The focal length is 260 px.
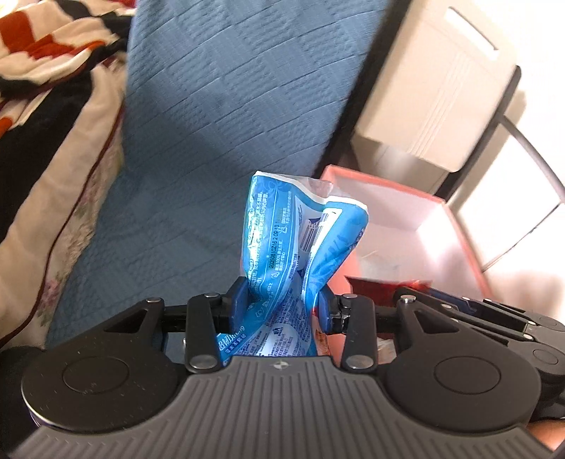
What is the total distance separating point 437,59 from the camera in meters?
0.33

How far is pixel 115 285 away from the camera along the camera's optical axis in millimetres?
309

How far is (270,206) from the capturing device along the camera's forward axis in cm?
15.5

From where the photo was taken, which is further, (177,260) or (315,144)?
(315,144)

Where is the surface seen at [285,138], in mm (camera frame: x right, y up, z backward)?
(4, 141, -428)

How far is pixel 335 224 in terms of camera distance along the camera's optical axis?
14.1 centimetres

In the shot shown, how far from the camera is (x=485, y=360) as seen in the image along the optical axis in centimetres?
4.9

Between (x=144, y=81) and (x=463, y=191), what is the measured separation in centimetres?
79.0

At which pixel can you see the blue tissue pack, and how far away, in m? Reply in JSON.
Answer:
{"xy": [300, 240], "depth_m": 0.150}

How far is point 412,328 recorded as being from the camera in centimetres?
7.2

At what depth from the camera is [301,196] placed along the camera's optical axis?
0.16m

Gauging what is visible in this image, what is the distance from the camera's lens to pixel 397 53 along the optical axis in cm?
32.5

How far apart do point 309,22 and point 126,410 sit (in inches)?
16.48

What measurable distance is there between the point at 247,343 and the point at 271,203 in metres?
0.08

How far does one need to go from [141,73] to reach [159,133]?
11.4cm

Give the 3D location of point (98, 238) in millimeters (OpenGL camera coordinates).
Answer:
(-288, -24, -342)

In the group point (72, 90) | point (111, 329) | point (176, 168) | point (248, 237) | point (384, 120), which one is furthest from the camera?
point (176, 168)

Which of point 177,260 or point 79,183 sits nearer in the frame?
point 79,183
